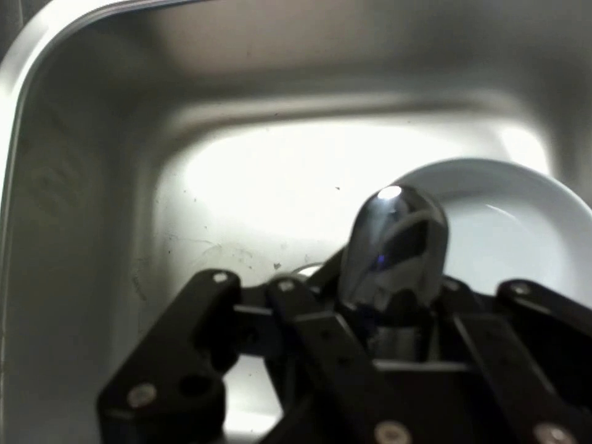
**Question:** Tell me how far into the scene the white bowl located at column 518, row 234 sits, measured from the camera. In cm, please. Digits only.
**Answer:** 37.5

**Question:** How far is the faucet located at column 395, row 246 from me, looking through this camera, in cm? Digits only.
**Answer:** 12.0

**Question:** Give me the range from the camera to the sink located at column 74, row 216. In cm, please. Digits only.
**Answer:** 36.5

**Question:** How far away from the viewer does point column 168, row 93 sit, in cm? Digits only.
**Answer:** 41.5

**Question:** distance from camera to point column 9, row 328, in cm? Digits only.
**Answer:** 29.7

